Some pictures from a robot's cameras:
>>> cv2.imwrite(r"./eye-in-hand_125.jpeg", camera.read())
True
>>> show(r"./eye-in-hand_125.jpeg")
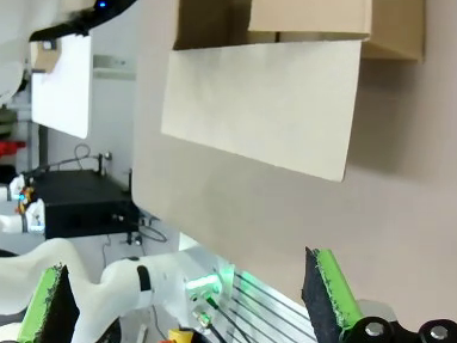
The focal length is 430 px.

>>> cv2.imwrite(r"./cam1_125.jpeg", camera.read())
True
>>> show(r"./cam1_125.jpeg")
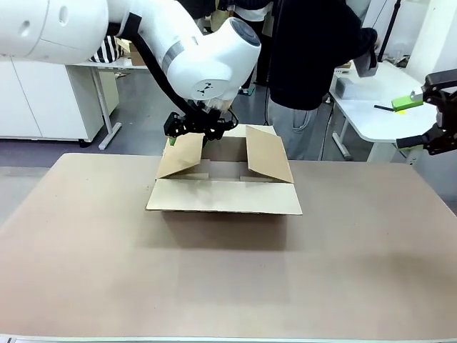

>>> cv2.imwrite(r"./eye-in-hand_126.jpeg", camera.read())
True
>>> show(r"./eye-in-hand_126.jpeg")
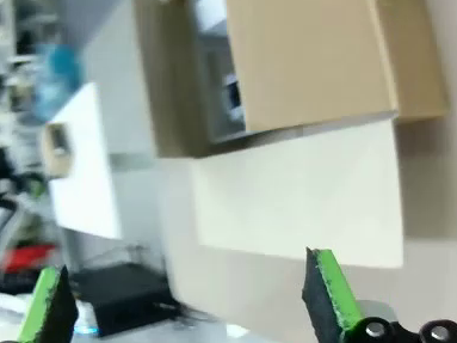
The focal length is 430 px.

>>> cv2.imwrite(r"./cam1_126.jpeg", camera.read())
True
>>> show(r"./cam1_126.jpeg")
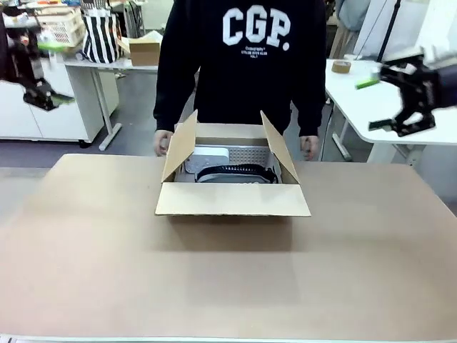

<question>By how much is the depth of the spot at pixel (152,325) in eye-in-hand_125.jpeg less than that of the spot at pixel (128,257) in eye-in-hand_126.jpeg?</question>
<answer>48.4 cm</answer>
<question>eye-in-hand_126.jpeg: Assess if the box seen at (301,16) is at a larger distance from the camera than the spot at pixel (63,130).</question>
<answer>no</answer>
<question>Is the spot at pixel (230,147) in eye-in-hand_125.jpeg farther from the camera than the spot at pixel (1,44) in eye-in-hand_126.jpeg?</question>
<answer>no</answer>
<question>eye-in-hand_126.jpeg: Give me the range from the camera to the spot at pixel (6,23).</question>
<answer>~361.4 cm</answer>
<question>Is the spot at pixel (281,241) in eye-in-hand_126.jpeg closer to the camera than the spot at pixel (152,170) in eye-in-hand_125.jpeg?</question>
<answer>yes</answer>
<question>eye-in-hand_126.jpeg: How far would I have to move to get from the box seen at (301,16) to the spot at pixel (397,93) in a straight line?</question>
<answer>~11.1 cm</answer>
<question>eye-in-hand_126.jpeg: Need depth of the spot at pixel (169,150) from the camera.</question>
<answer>~58.9 cm</answer>
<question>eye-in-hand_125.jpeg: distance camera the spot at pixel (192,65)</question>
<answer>~56.7 cm</answer>
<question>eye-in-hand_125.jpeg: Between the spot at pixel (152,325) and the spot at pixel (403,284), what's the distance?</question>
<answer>~259.9 cm</answer>
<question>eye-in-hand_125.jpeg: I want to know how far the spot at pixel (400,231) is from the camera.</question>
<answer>~44.4 cm</answer>
